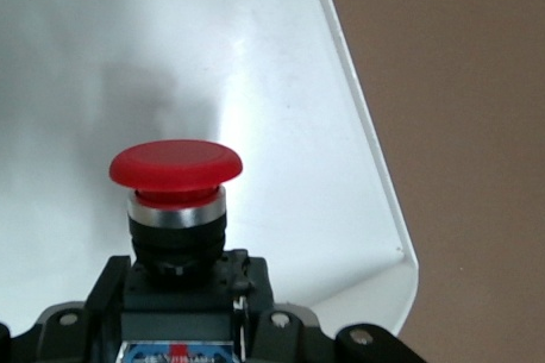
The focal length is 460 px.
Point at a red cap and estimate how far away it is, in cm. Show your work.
Pixel: (173, 174)
Endpoints: (112, 178), (240, 169)
Span in pixels = sqrt((240 - 112)^2 + (178 - 169)^2) = 128 px
True span ≈ 3.8 cm
Distance from the camera = focal length * true span / span in pixels = 460 * 3.8 / 128 = 13.7 cm
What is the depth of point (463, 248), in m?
0.42
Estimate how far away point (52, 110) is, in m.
0.21
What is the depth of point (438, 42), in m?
0.37
